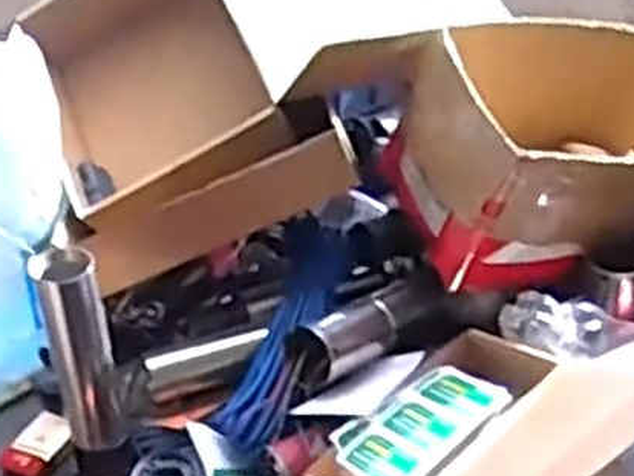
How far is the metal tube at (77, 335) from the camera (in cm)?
119.4
